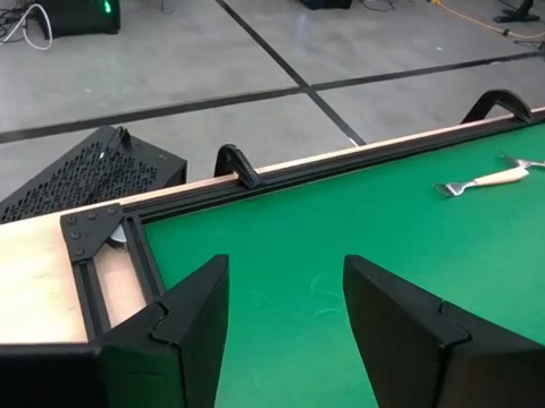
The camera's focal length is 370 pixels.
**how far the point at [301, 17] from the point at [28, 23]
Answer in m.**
I get 2.014 m.

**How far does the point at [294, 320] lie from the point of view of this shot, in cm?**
It's roughly 37.4 cm from the lens.

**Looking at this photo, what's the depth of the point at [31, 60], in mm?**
Close to 2005 mm.

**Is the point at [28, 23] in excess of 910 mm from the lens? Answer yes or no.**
yes

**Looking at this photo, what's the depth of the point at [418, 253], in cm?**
46.8 cm.

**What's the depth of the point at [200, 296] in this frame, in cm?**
7.6 cm.

